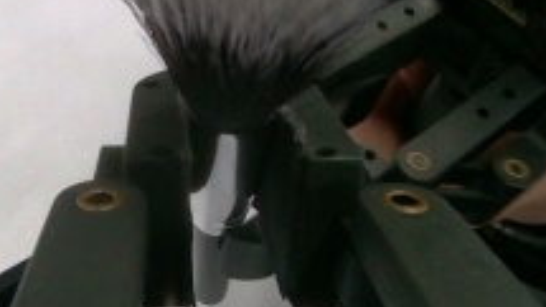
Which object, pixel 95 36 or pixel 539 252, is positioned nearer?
pixel 539 252

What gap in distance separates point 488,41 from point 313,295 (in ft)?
0.327

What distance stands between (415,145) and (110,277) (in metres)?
0.091

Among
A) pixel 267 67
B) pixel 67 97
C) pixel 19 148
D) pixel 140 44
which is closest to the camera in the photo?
pixel 267 67

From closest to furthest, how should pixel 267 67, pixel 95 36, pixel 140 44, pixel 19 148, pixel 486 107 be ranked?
1. pixel 267 67
2. pixel 486 107
3. pixel 19 148
4. pixel 95 36
5. pixel 140 44

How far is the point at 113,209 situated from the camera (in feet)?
0.246

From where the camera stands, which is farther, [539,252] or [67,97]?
[67,97]

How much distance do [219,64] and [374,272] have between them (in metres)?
0.036

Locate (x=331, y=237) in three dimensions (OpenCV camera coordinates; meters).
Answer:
(0.009, 0.014, 0.092)

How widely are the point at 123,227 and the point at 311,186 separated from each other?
31 millimetres

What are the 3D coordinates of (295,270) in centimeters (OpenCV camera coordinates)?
(0.4, 2.0, 9.4)

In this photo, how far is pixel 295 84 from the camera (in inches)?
3.31

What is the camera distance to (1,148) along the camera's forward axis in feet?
0.780

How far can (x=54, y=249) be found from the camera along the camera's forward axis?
2.60 inches

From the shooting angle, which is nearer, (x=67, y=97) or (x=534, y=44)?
(x=534, y=44)

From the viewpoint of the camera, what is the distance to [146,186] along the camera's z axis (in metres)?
0.084

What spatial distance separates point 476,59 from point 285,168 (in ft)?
0.309

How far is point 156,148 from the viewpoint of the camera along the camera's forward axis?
87mm

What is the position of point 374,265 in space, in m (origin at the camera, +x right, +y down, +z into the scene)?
(0.013, 0.015, 0.076)

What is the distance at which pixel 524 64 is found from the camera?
0.155 m

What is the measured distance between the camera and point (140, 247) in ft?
0.225

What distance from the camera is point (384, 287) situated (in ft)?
0.238
